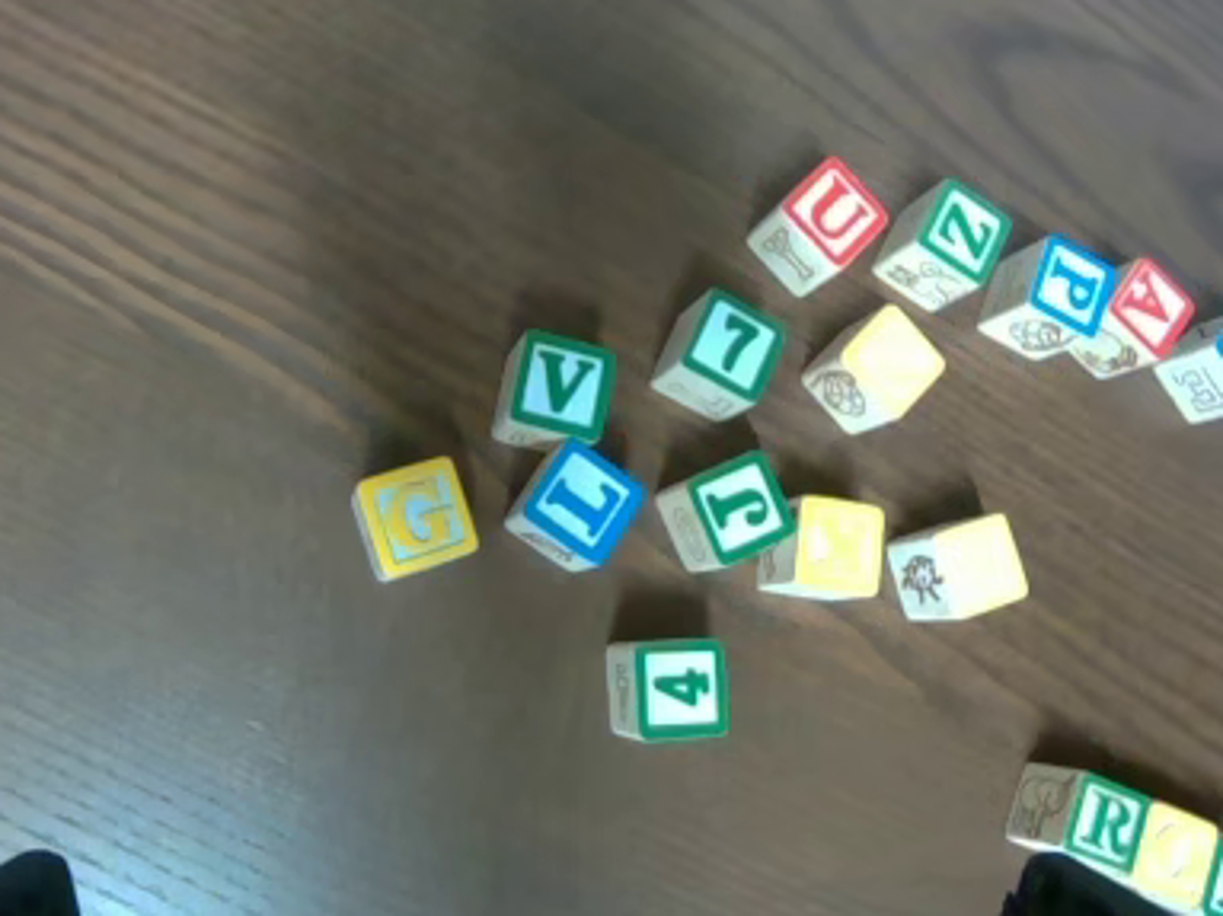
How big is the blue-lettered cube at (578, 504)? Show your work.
True span ≈ 3.5 cm
Edges: (546, 553), (608, 460)
Span in the image = √((608 - 546)² + (553 - 460)²) = 112 px
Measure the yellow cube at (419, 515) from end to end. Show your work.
True span ≈ 3.2 cm
Edges: (361, 535), (464, 501)
Span in the image = √((464 - 361)² + (535 - 501)²) = 108 px
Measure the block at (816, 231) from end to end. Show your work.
True span ≈ 4.1 cm
Edges: (775, 273), (863, 185)
Span in the image = √((863 - 775)² + (273 - 185)²) = 124 px
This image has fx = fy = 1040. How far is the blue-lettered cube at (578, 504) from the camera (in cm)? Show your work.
Distance from the camera = focal length · true span / span in the image = 1040 · 3.5 / 112 = 32.5 cm
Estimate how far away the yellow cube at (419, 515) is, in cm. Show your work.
Distance from the camera = focal length · true span / span in the image = 1040 · 3.2 / 108 = 30.8 cm
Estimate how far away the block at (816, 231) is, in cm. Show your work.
Distance from the camera = focal length · true span / span in the image = 1040 · 4.1 / 124 = 34.4 cm
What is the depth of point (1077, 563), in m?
0.397
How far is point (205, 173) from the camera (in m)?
0.337
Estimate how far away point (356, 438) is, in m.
0.340
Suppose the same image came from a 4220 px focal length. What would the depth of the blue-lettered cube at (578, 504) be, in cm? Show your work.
Distance from the camera = focal length · true span / span in the image = 4220 · 3.5 / 112 = 131.9 cm
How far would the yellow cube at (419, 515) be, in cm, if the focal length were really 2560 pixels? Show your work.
Distance from the camera = focal length · true span / span in the image = 2560 · 3.2 / 108 = 75.9 cm
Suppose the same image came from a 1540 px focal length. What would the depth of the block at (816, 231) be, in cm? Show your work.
Distance from the camera = focal length · true span / span in the image = 1540 · 4.1 / 124 = 50.9 cm
